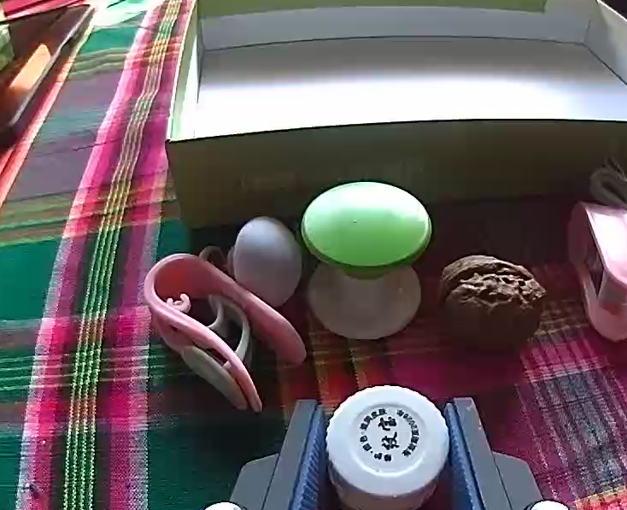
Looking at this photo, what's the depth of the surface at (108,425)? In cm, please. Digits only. 13
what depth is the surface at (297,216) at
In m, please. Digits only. 0.18
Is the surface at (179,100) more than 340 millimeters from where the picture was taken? no
